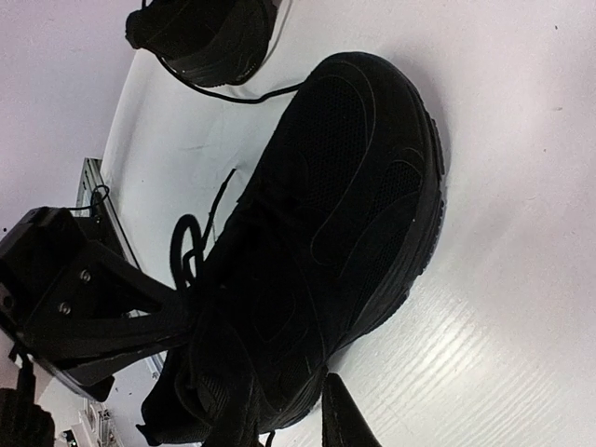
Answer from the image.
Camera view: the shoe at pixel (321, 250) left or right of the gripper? It's right for the shoe at pixel (321, 250).
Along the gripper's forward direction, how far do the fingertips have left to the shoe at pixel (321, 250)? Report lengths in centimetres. Looks like 6.1 centimetres.
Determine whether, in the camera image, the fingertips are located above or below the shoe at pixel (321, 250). In the camera image, the fingertips are below the shoe at pixel (321, 250).
